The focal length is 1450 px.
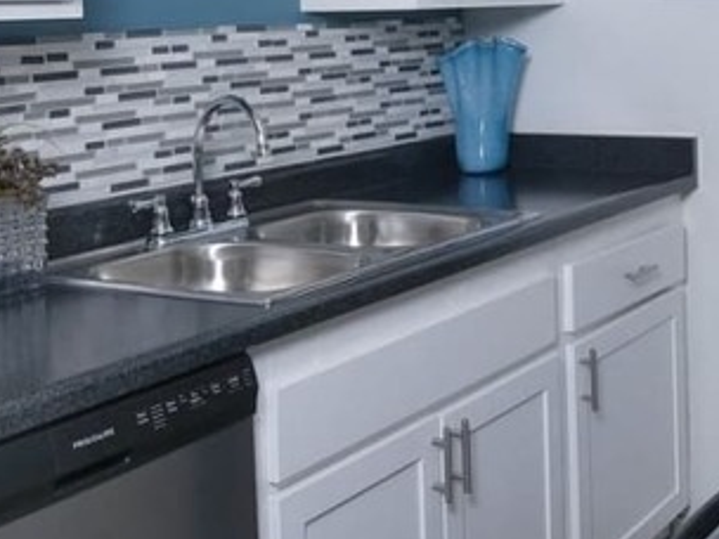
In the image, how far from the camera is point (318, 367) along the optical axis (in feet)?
6.82

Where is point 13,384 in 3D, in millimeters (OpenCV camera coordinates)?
(-379, 125, 1632)

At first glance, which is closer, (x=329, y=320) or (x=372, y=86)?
(x=329, y=320)

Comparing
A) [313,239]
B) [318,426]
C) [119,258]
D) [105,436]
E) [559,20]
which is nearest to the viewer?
[105,436]

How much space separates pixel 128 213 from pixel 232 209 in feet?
0.83

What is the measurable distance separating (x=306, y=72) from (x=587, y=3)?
2.51 ft

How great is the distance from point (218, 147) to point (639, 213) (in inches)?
36.7

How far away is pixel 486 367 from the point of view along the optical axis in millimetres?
2485

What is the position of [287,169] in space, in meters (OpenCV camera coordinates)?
(-0.15, -0.21, 2.97)

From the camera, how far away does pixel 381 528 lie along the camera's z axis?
2225mm

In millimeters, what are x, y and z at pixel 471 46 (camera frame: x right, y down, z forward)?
(266, -530, 3398)

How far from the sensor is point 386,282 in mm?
2168

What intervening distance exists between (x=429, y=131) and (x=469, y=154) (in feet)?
0.48

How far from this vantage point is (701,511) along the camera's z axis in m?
1.21

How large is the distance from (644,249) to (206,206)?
98 centimetres

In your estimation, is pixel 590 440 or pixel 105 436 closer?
pixel 105 436

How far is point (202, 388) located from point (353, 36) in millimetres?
1547

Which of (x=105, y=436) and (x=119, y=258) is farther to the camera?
(x=119, y=258)

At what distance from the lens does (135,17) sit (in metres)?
2.61

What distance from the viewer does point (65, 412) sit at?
1625 mm

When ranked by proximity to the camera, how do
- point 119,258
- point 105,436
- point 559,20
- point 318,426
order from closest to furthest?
1. point 105,436
2. point 318,426
3. point 119,258
4. point 559,20

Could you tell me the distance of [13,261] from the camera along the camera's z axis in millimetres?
2146

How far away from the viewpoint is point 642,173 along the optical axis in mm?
3326
